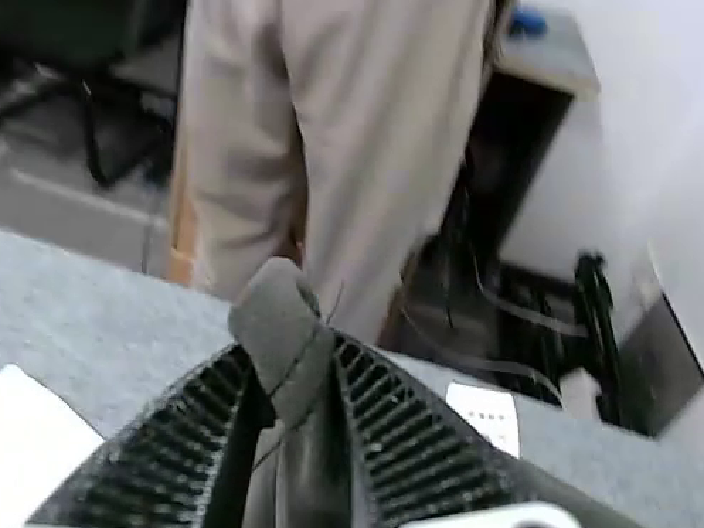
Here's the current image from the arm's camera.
the shirt at pixel (285, 323) vs the point at (547, 258) closest	shirt at pixel (285, 323)
the point at (81, 367) depth (from camera) (centimeters)	57.1
Euclidean the point at (655, 231)–the point at (81, 367) (centimeters)	111.7
larger camera distance the point at (193, 418) or the point at (3, 203)	point at (3, 203)
the point at (504, 401) depth value (centimeters)	61.1
